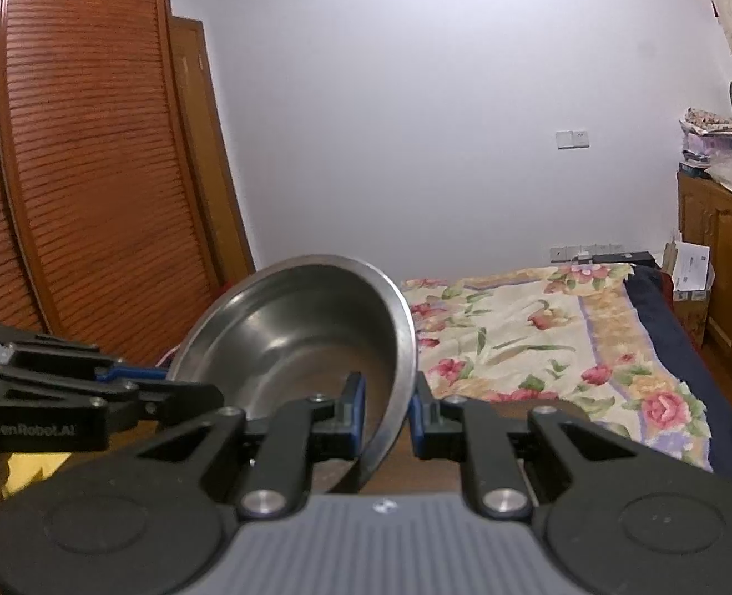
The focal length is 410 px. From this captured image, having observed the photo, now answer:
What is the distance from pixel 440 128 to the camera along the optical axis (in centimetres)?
185.4

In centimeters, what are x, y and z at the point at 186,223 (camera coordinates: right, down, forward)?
(-62.5, -25.1, 131.3)

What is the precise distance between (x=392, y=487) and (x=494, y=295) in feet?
3.350

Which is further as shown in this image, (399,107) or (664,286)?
(399,107)

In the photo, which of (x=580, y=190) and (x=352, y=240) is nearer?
(x=580, y=190)

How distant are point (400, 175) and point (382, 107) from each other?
361 mm

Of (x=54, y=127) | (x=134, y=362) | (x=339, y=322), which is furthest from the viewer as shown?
(x=134, y=362)

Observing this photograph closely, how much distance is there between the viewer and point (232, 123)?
2.162 meters

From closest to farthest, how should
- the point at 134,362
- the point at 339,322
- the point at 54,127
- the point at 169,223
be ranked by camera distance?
the point at 339,322, the point at 54,127, the point at 134,362, the point at 169,223

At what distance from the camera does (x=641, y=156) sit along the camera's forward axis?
62.36 inches

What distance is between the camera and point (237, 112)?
2.123m

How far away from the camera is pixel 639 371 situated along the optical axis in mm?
740

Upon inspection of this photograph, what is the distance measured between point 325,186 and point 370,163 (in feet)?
0.941

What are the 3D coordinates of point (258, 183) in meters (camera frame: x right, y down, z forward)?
(-0.624, -0.654, 2.262)

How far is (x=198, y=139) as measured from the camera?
77.97 inches

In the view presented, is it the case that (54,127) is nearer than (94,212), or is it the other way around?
(54,127)

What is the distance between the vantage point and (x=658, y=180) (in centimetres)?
159.4

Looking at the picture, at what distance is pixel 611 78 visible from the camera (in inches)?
58.43

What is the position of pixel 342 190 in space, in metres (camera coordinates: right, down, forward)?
(-0.129, -0.566, 2.134)

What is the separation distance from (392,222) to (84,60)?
1.640 meters

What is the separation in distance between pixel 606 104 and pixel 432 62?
87.2cm

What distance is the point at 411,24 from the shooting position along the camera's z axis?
1.672 meters

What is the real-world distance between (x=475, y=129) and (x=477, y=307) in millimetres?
1039
